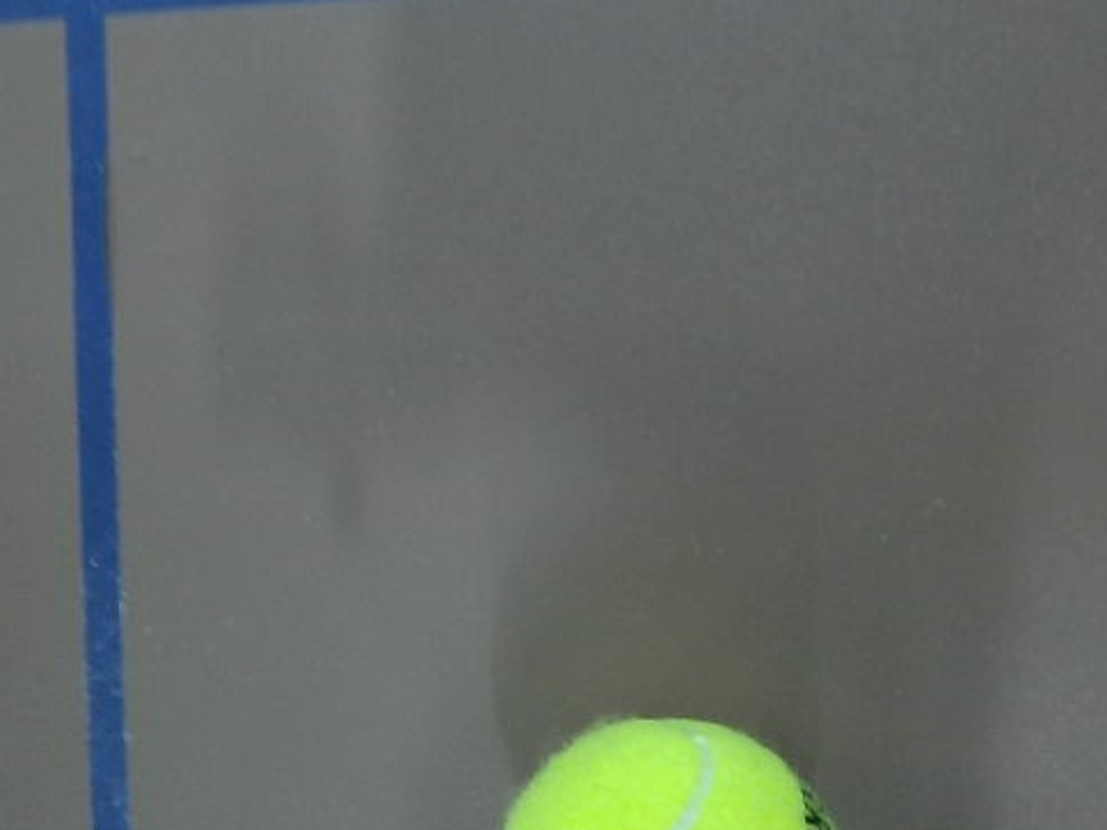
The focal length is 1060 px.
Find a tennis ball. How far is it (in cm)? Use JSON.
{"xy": [655, 805], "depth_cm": 18.5}
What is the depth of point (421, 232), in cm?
23.6
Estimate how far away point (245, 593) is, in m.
0.250
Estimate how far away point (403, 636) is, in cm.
24.4
